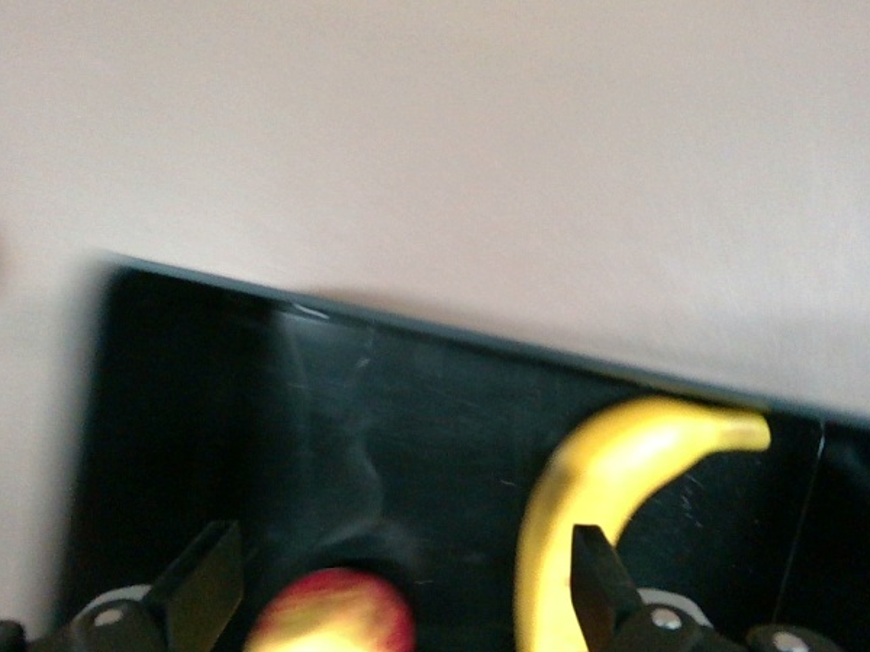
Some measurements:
aligned with the banana at x=611, y=483 within 4 cm?
A) Yes B) No
B) No
Looking down the gripper's axis, how far ahead of the tips is the banana at x=611, y=483?
A) 1.9 cm B) 3.7 cm C) 7.3 cm D) 0.9 cm
C) 7.3 cm
